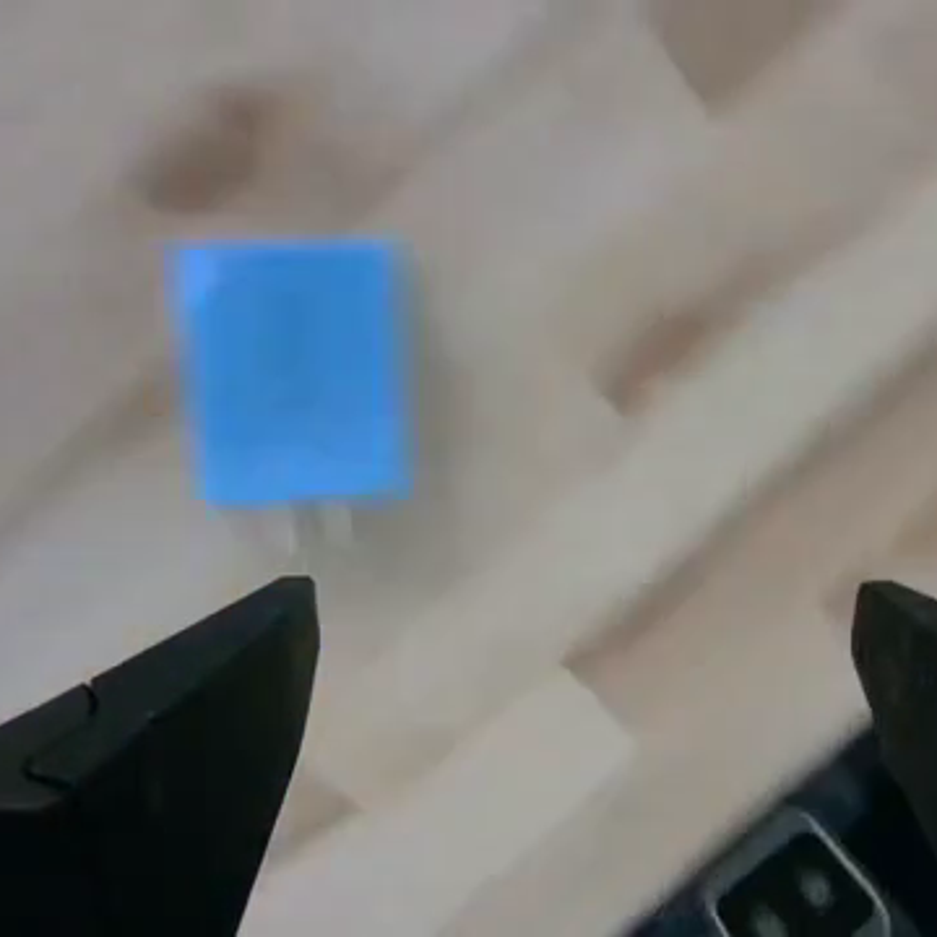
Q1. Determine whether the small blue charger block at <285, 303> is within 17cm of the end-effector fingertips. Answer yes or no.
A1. Yes.

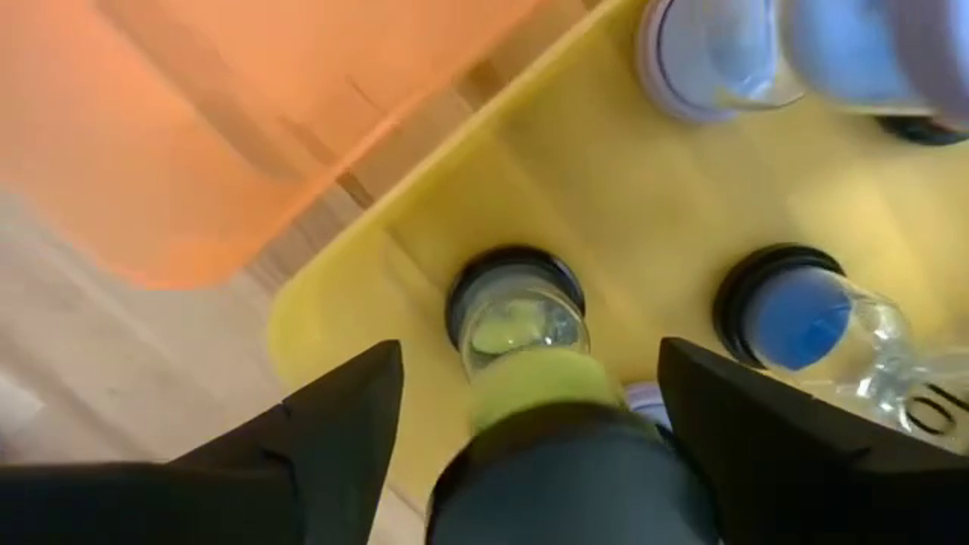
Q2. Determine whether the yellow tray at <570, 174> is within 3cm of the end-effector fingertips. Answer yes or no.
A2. No.

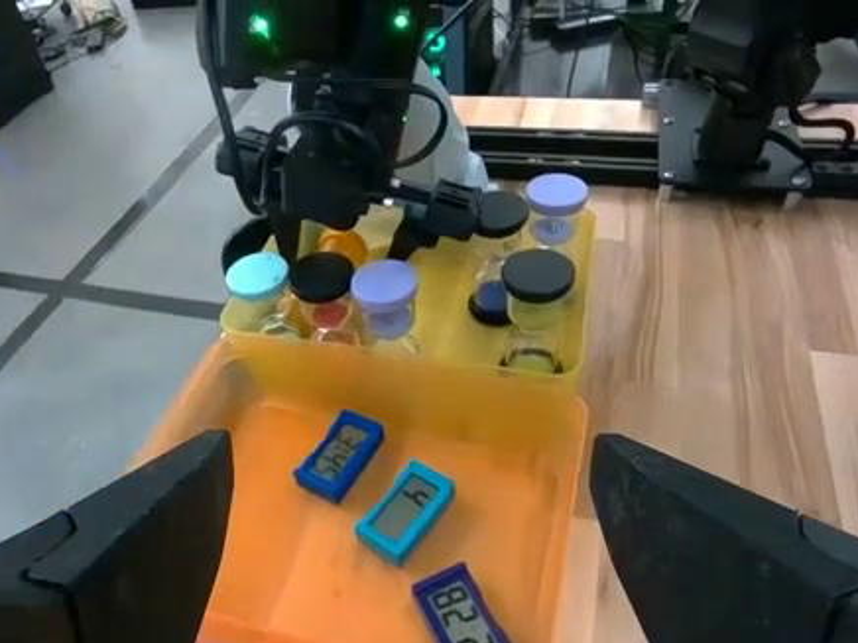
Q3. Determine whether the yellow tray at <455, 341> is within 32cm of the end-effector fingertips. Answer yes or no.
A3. No.

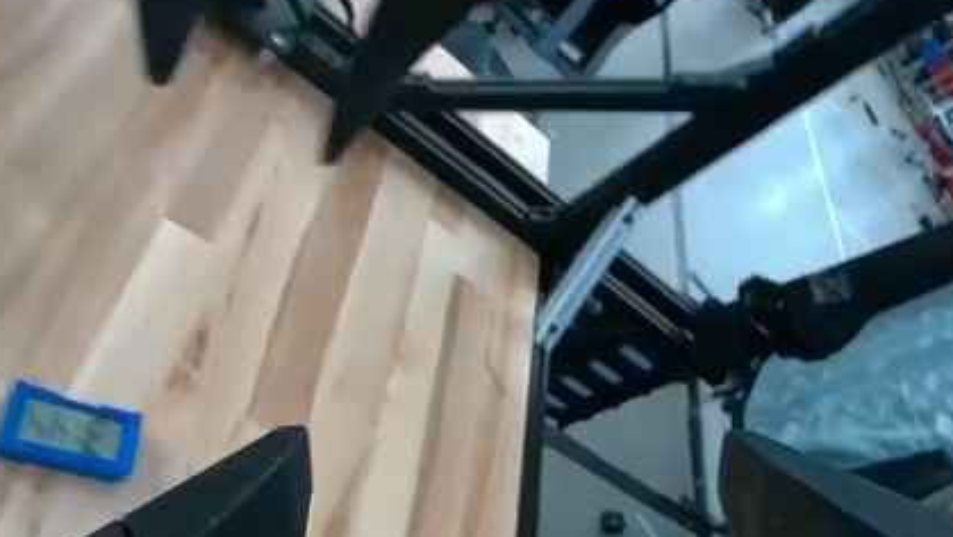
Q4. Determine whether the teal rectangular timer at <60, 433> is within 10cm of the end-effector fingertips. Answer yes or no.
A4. No.

